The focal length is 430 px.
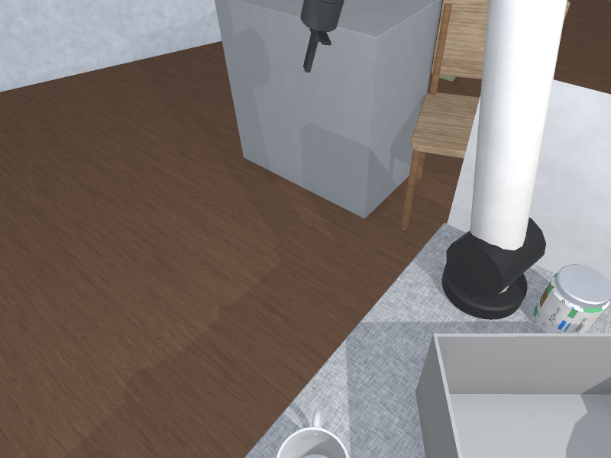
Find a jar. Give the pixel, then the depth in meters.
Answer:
(573, 300), 0.648 meters

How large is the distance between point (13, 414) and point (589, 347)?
1.663 m

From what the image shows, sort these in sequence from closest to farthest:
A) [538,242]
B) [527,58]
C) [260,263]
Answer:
[527,58], [538,242], [260,263]

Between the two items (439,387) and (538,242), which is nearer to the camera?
(439,387)

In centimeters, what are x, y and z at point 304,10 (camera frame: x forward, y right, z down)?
(80.0, -0.2, -40.5)

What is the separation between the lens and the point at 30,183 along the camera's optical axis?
2311 mm

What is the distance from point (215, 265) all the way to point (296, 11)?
41.56 inches

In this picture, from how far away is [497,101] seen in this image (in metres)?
0.542

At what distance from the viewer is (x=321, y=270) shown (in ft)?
5.891

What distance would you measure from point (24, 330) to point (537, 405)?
175.8 centimetres

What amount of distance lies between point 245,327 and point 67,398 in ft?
2.084

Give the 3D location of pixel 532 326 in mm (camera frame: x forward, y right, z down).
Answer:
(734, 386, 165)

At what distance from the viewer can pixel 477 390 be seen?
647 mm

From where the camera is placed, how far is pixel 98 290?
1780mm

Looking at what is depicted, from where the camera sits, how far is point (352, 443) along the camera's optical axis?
618 mm

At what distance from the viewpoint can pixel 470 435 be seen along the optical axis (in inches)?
24.18

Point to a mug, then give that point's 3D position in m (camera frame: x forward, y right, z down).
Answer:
(313, 443), at (0.573, 0.011, 0.284)

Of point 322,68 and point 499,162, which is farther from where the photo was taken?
point 322,68

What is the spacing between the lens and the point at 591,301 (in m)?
0.636
